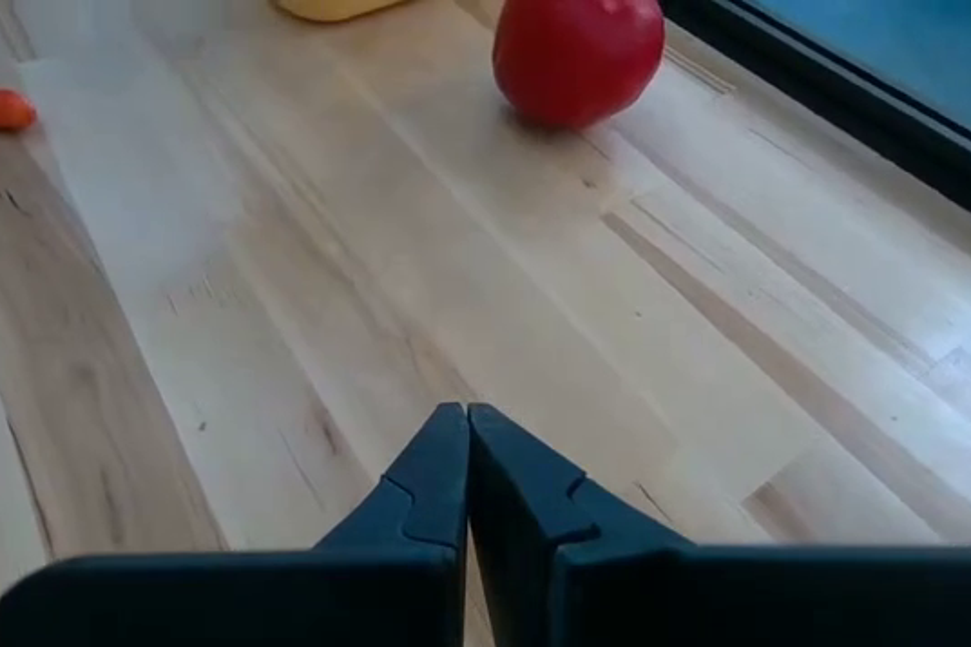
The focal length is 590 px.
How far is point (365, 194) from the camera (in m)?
0.244
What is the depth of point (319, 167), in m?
0.252
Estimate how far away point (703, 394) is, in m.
0.197
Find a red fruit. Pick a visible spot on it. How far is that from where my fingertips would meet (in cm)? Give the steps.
Where the fingertips would meet: pixel (476, 428), depth ≈ 10.9 cm
Red fruit: pixel (578, 48), depth ≈ 22.6 cm
Ahead = object depth - fingertip depth = 22.6 - 10.9 = 11.7 cm
Right of the fingertips ≈ 5.1 cm
Down from the fingertips ≈ -12.7 cm
Straight-line distance = √(ahead² + right² + down²) = √(11.7² + 5.1² + (-12.7)²) = 18.0 cm
